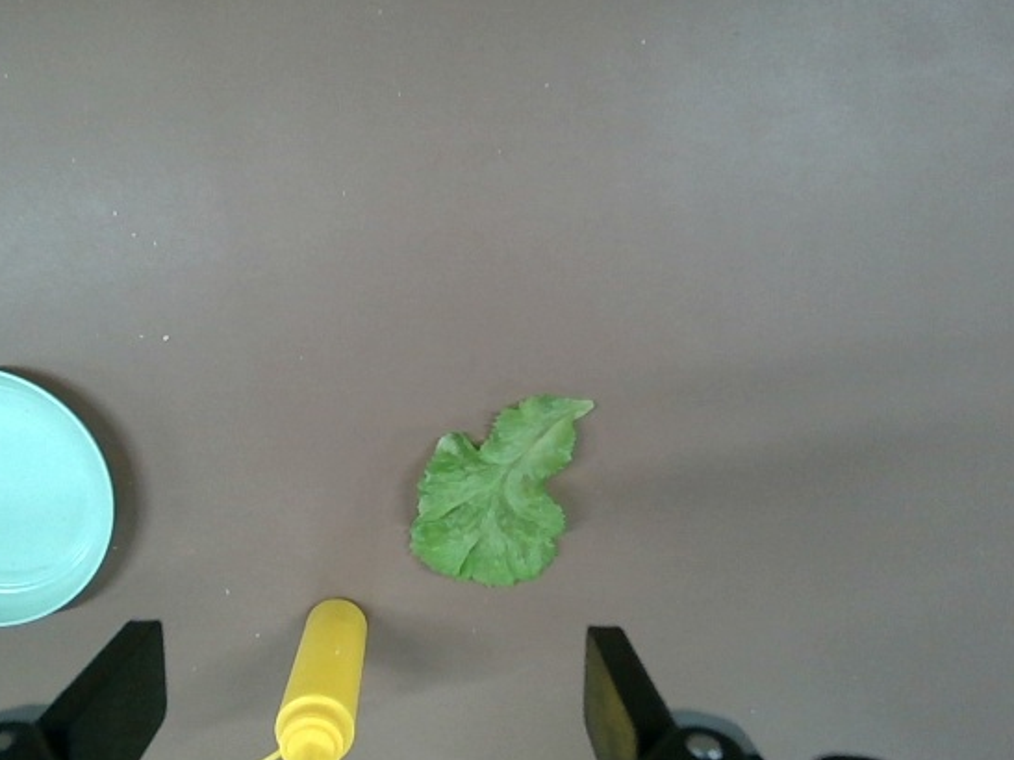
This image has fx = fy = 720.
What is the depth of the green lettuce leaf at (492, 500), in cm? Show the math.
Physical span ≈ 13.8 cm
Endpoints: (474, 581), (514, 407)
Span in pixels = √((514 − 474)² + (581 − 407)²) = 179 px
Distance = focal length × physical span / span in pixels = 720 × 13.8 / 179 = 55.5 cm
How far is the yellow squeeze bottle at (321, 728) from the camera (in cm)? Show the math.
Physical span ≈ 4.9 cm
Endpoints: (280, 704), (350, 746)
Span in pixels = √((350 − 280)² + (746 − 704)²) = 82 px
Distance = focal length × physical span / span in pixels = 720 × 4.9 / 82 = 43.0 cm
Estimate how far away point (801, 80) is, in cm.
50.1
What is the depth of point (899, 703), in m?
0.574
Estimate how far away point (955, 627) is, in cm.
56.5
